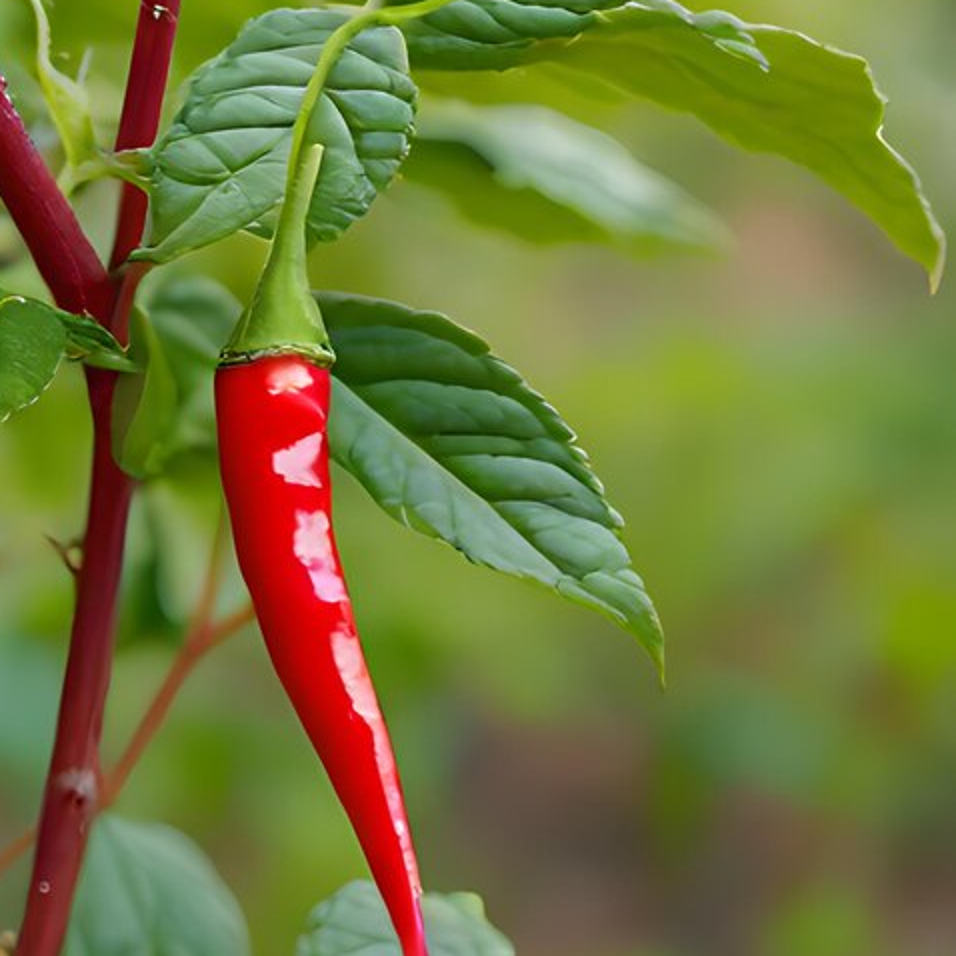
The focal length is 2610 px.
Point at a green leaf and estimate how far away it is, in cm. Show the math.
Position in the image: (765, 105)
Edge pixels: (605, 21), (941, 233)
Apparent span = √((941 − 605)² + (233 − 21)²) = 397 px
Physical span ≈ 4.6 cm
Distance = focal length × physical span / apparent span = 2610 × 4.6 / 397 = 30.2 cm
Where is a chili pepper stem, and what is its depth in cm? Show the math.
Position in the image: (285, 287)
Edge pixels: (273, 355), (311, 147)
Apparent span = √((311 − 273)² + (355 − 147)²) = 211 px
Physical span ≈ 2.3 cm
Distance = focal length × physical span / apparent span = 2610 × 2.3 / 211 = 28.5 cm
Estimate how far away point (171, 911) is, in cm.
39.4
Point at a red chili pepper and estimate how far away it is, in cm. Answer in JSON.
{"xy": [307, 557], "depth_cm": 28.9}
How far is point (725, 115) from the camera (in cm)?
31.4
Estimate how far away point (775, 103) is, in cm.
30.5
